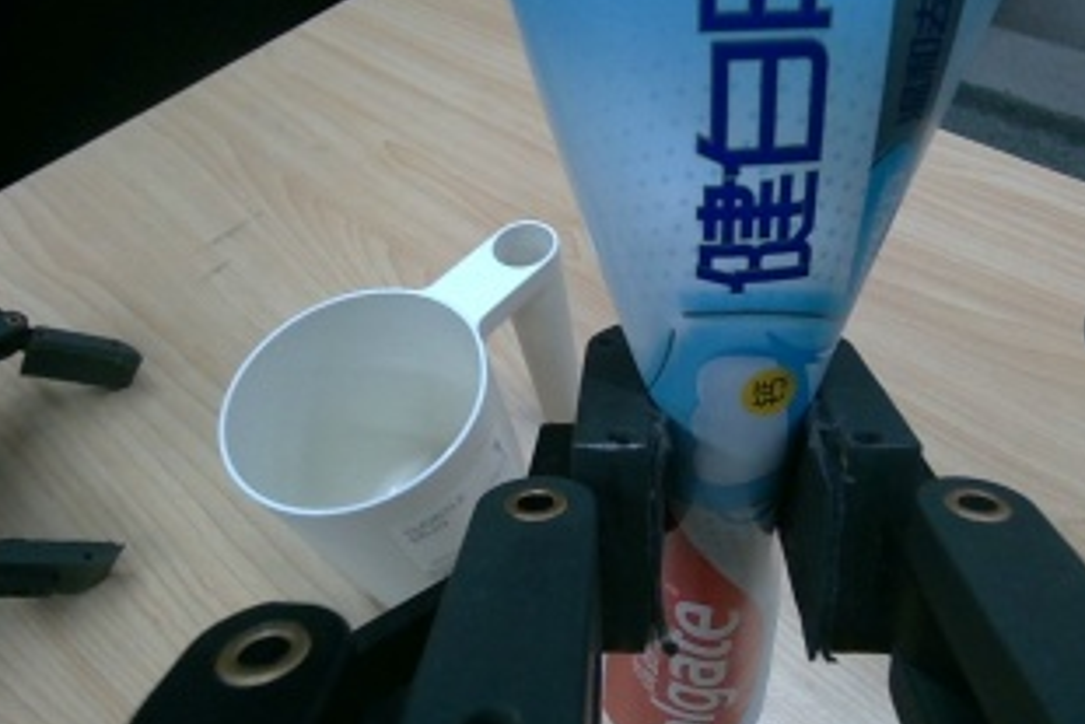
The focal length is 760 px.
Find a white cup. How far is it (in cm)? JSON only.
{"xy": [365, 421], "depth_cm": 26.2}
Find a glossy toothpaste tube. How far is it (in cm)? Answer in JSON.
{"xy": [750, 43], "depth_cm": 5.4}
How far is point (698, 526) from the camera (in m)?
0.09
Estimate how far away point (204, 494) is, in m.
0.31
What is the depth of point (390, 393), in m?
0.26
